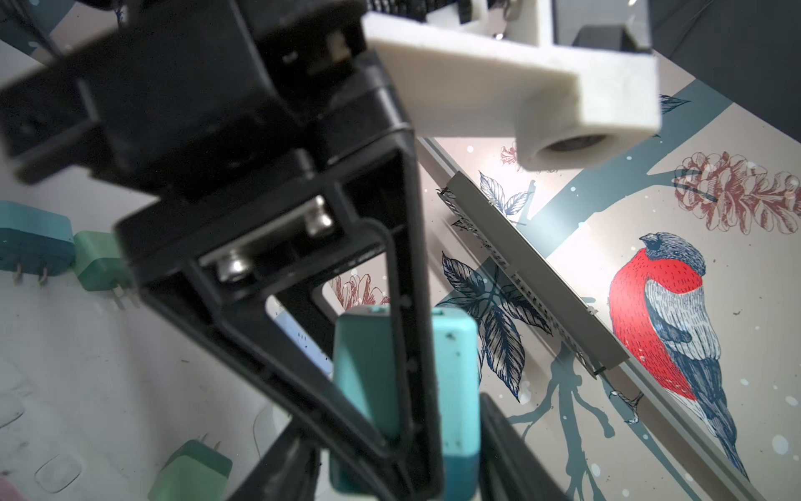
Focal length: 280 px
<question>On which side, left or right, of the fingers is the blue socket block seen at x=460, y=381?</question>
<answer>right</answer>
